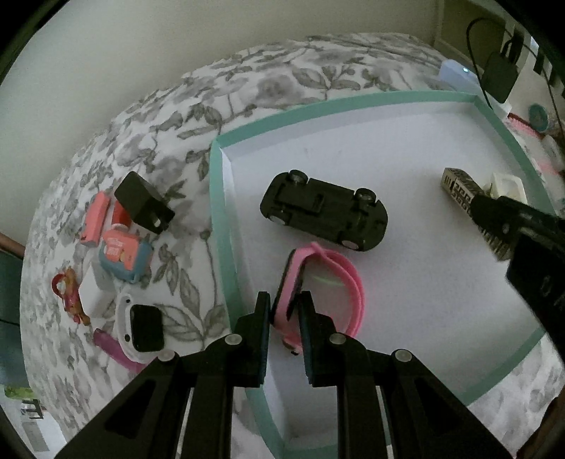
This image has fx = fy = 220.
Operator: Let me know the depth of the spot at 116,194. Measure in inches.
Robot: About 6.0 in
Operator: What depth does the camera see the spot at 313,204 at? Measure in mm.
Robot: About 119 mm
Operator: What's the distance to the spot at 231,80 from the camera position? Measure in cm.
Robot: About 23.4 cm
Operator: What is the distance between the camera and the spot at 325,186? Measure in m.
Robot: About 0.122 m
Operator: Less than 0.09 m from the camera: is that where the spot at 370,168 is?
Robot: No
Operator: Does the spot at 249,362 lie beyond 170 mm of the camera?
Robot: No
